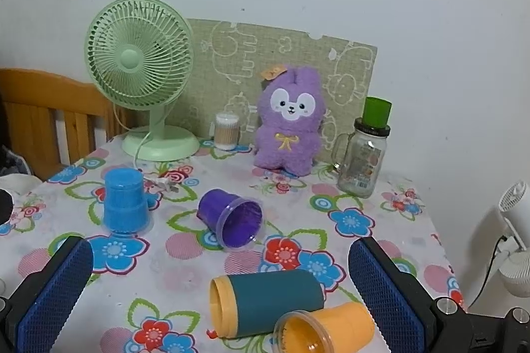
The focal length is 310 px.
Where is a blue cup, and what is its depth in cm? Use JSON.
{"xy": [126, 201], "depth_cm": 38.9}
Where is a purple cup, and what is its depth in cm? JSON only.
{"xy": [223, 221], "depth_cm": 37.9}
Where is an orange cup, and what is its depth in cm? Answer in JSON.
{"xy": [329, 327], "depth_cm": 21.5}
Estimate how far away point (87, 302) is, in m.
0.291
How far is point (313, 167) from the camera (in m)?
0.658
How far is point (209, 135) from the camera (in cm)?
76.5
